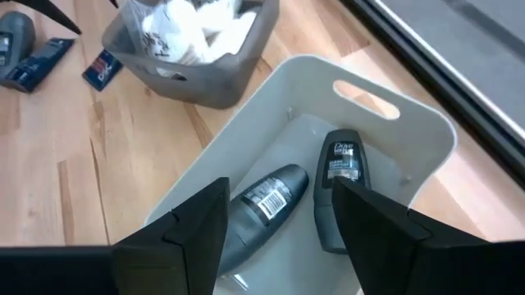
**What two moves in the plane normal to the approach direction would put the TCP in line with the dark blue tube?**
12.8 inches to the left; 1.0 inches up.

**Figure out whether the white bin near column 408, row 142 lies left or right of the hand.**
Right.

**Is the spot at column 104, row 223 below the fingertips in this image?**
Yes.

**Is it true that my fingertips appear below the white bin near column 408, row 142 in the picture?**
Yes.

